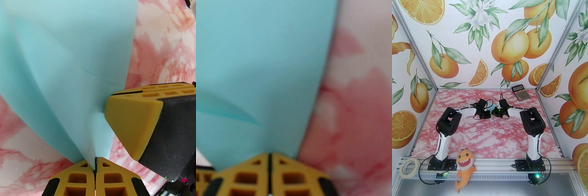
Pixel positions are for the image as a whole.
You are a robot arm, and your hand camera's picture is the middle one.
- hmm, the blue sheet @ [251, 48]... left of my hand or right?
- left
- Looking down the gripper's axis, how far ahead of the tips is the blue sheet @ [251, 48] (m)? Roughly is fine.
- 0.02 m
